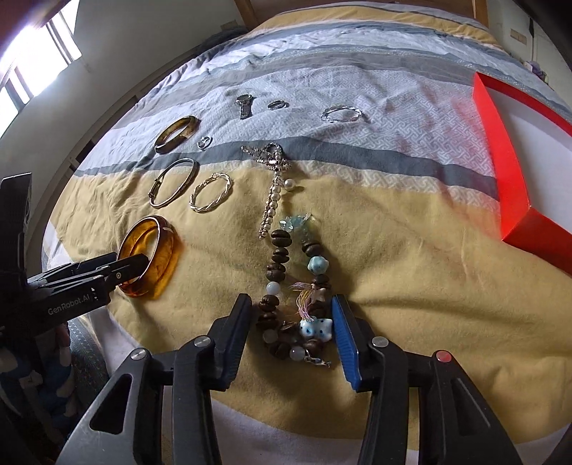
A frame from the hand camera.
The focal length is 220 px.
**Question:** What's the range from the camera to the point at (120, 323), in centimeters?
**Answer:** 13.2 centimeters

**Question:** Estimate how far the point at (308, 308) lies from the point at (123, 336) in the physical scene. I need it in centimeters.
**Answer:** 15.0 centimeters

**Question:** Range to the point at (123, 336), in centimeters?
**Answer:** 12.6 centimeters

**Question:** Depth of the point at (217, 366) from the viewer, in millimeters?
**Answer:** 62 millimeters

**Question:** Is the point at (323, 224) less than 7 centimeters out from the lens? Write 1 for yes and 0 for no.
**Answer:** 0

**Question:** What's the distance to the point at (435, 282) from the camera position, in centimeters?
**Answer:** 9.4 centimeters

